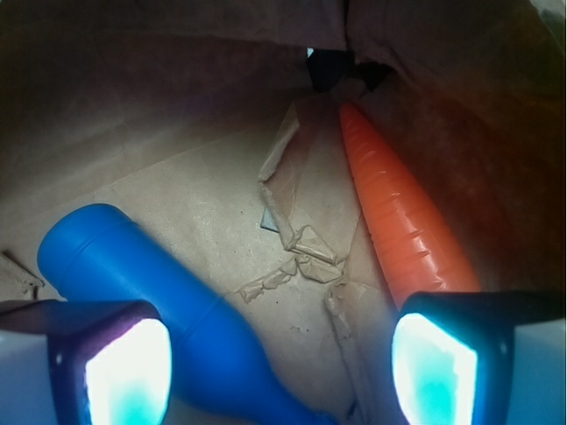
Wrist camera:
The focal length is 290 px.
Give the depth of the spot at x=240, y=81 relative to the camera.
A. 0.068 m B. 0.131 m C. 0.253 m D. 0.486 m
B. 0.131 m
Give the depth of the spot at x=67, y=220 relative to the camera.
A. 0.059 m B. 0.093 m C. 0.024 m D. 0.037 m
B. 0.093 m
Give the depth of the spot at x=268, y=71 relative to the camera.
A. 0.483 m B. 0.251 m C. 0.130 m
C. 0.130 m
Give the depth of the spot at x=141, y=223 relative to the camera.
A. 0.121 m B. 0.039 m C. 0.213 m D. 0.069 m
A. 0.121 m
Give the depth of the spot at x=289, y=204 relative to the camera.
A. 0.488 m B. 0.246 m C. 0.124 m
C. 0.124 m
